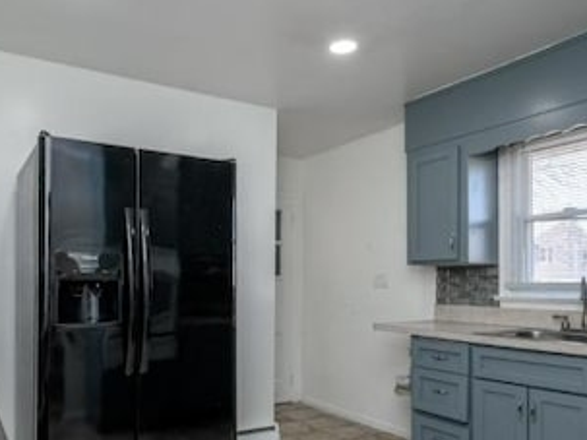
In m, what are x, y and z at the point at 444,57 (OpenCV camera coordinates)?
(0.84, -0.92, 3.25)

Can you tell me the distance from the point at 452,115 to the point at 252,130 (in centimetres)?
136

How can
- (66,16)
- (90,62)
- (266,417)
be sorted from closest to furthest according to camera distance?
1. (66,16)
2. (90,62)
3. (266,417)

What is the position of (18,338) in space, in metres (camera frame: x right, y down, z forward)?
(-1.54, 0.66, 2.57)

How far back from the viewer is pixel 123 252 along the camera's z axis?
2.22 metres

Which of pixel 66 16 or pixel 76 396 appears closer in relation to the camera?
pixel 76 396

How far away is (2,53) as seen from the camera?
2.83 m

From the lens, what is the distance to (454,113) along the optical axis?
368 centimetres

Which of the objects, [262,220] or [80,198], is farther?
[262,220]

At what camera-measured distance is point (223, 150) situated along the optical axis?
12.1ft

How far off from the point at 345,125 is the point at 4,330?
118 inches

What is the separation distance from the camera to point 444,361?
10.2 ft

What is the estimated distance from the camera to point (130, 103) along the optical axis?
3.28m

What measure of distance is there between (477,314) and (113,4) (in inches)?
117

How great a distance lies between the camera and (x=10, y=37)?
2675mm

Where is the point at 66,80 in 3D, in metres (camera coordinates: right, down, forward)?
(-1.40, -0.85, 3.04)

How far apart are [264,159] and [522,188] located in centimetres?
174

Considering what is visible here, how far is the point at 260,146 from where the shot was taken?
386cm

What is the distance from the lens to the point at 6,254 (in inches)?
105

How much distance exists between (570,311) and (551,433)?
87 centimetres

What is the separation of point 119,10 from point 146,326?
1540 mm

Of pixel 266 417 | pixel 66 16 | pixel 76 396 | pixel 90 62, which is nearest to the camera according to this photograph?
pixel 76 396
